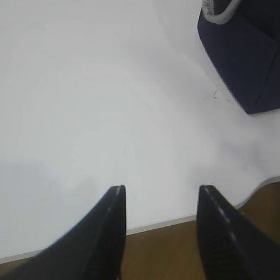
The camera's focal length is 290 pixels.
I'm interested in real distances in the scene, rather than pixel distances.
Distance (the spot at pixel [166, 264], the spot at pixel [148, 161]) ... 589 millimeters.
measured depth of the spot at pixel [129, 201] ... 348 millimeters.
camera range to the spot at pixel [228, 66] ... 407 millimeters.
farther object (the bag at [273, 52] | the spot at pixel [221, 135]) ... The spot at pixel [221, 135].
